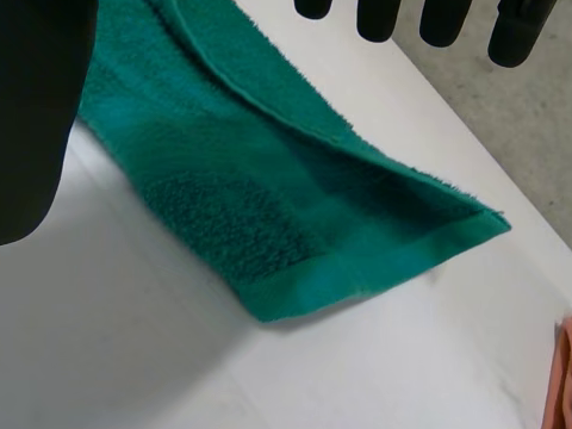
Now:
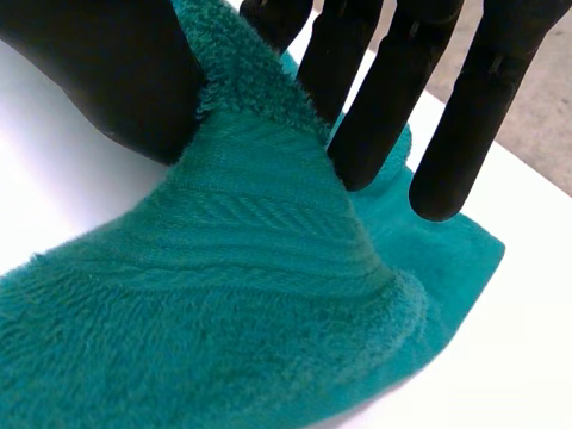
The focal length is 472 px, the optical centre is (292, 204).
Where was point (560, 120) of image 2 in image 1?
[534, 122]
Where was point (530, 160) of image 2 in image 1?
[498, 155]
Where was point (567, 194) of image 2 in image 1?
[524, 194]
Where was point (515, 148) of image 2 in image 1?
[487, 140]
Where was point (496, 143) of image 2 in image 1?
[470, 131]
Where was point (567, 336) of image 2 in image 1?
[515, 306]
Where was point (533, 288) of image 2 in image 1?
[490, 259]
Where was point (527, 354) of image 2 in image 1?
[481, 311]
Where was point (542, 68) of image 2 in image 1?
[530, 68]
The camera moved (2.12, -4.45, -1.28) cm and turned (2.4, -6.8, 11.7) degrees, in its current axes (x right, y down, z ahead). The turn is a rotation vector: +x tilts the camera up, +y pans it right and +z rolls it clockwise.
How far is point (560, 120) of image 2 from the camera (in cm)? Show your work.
Same point in image 1: (534, 122)
Lens distortion: small
Corrected for the turn = (534, 122) rotated by (-2.4, 6.8, -11.7) degrees = (585, 81)
Shift in y = 81 − 120 = -39 px
Pixels from centre = 81 − 204 = -123 px
Depth = (focal length × move down − pixels from centre × move ahead) / shift = (472 × (-4.45) − (-123) × (-1.28)) / (-39) = (-2100.4 − 157.44) / (-39) = -2257.84 / (-39) = 57.9 cm
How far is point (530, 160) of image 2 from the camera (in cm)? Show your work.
Same point in image 1: (498, 155)
Lens distortion: small
Corrected for the turn = (498, 155) rotated by (-2.4, 6.8, -11.7) degrees = (554, 124)
Shift in y = 124 − 160 = -36 px
Pixels from centre = 124 − 204 = -80 px
Depth = (focal length × move down − pixels from centre × move ahead) / shift = (472 × (-4.45) − (-80) × (-1.28)) / (-36) = (-2100.4 − 102.4) / (-36) = -2202.8 / (-36) = 61.2 cm
